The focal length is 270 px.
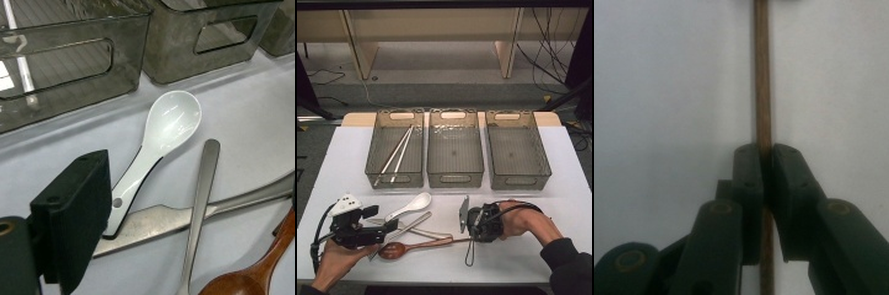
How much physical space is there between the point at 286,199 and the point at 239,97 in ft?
0.39

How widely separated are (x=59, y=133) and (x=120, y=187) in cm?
7.1

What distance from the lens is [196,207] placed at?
18.4cm

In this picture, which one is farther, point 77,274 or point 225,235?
point 225,235

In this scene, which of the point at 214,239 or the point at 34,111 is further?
the point at 34,111

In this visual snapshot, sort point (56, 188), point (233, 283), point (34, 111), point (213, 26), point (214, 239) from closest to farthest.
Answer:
point (56, 188)
point (233, 283)
point (214, 239)
point (34, 111)
point (213, 26)

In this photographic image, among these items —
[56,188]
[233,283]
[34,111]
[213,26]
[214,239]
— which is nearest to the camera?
[56,188]

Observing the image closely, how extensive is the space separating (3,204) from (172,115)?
13.3 cm

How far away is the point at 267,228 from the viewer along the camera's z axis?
187mm

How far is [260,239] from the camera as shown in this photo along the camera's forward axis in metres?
0.18

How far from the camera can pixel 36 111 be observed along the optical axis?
8.02 inches

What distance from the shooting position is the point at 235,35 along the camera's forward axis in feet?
0.89

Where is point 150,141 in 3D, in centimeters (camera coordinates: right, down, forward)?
(0.3, -0.5, 20.7)

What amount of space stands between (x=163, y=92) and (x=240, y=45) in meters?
0.11

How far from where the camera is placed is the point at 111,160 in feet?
0.67

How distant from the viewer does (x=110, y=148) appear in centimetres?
21.1

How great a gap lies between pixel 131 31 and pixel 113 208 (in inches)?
4.91

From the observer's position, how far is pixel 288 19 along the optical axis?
29.7cm

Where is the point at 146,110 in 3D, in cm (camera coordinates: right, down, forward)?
(0.0, -3.3, 24.2)

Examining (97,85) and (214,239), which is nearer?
(214,239)

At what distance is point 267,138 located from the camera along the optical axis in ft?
0.80

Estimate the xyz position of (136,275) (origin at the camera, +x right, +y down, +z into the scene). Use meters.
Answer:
(-0.006, 0.074, 0.158)

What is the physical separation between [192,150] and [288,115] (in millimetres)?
127
